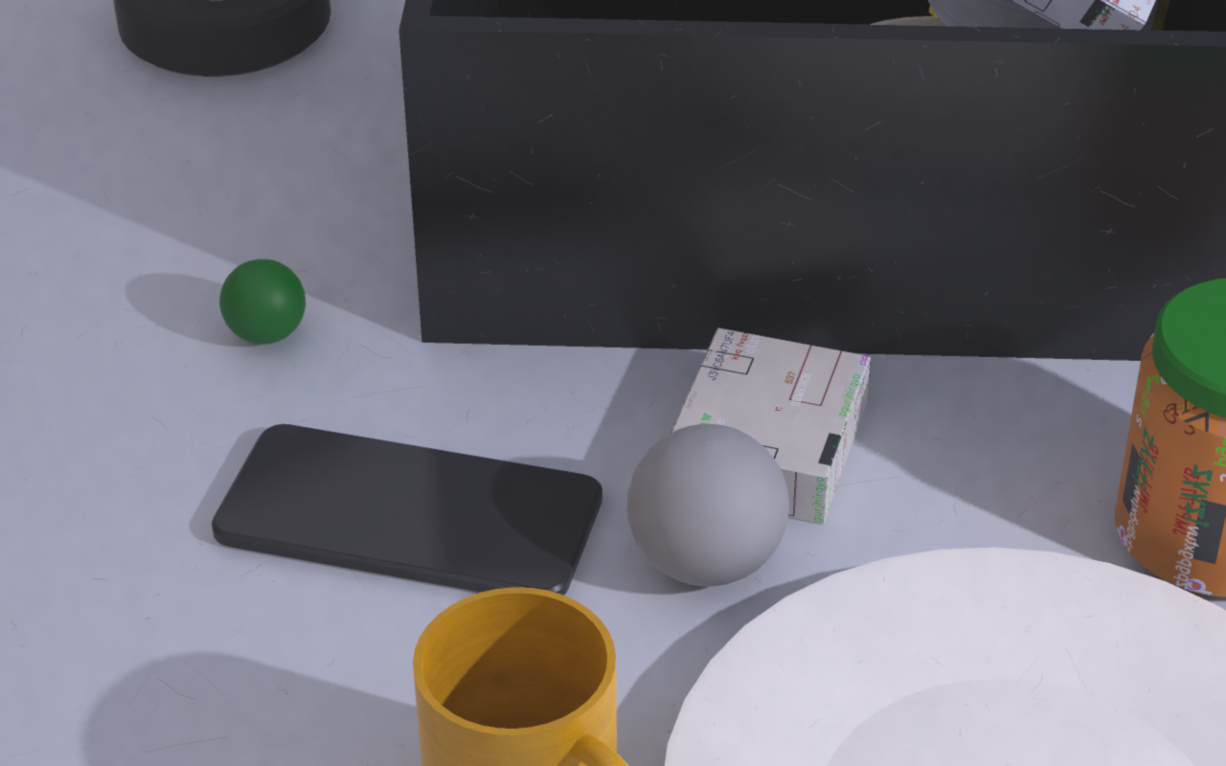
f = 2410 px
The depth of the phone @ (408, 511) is 1025 mm.
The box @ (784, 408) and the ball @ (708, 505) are 103 mm apart.
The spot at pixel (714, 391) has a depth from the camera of 1054 mm.
